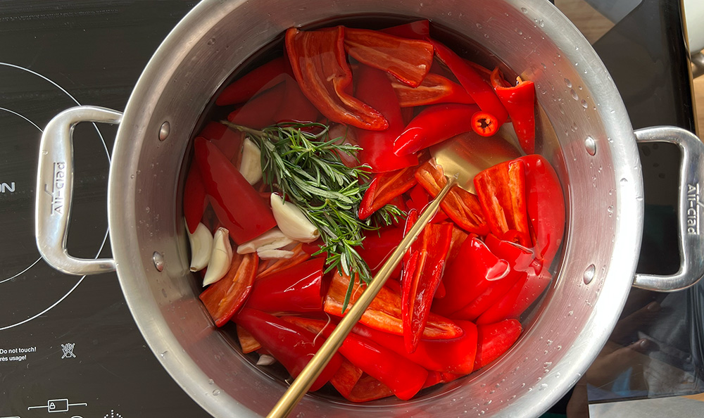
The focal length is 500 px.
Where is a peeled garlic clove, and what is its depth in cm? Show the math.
Position in the image: (219, 257)
Edges: (211, 283), (225, 229)
Size in pixels = √((225 − 211)² + (283 − 229)²) = 56 px
Actual size ≈ 3.8 cm
Distance = focal length × actual size / size in pixels = 500 × 3.8 / 56 = 33.9 cm
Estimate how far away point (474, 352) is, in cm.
32.6
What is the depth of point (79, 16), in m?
0.34
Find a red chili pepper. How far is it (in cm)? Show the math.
Position in the image: (376, 360)
Edges: (288, 318), (422, 387)
Size in pixels = √((422 − 288)² + (387 − 318)²) = 151 px
Actual size ≈ 9.7 cm
Distance = focal length × actual size / size in pixels = 500 × 9.7 / 151 = 32.1 cm
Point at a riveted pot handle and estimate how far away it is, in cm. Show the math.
Position in the image: (63, 189)
Edges: (58, 269), (68, 109)
Size in pixels = √((68 − 58)² + (269 − 109)²) = 160 px
Actual size ≈ 8.5 cm
Distance = focal length × actual size / size in pixels = 500 × 8.5 / 160 = 26.6 cm
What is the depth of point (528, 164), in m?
0.34
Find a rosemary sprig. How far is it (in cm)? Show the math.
Position in the image: (321, 188)
Edges: (277, 125), (370, 280)
Size in pixels = √((370 − 277)² + (280 − 125)²) = 181 px
Actual size ≈ 11.8 cm
Distance = focal length × actual size / size in pixels = 500 × 11.8 / 181 = 32.6 cm
